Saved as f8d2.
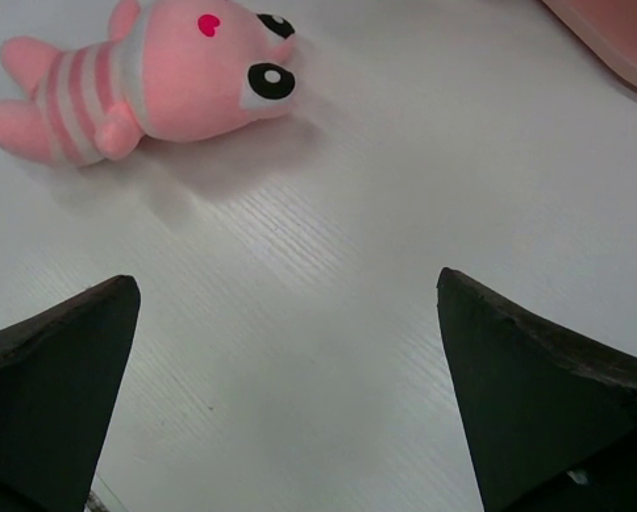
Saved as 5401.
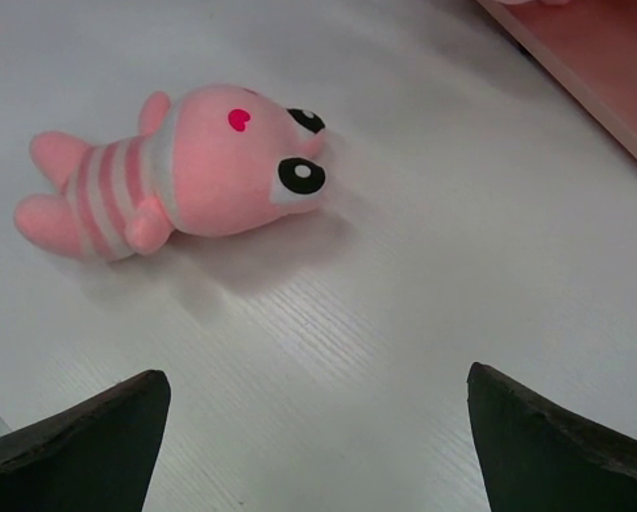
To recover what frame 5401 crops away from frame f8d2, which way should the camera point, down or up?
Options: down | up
down
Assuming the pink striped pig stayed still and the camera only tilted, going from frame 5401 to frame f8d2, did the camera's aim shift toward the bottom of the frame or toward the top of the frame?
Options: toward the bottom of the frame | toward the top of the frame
toward the bottom of the frame
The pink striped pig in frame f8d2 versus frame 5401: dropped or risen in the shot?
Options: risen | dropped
risen
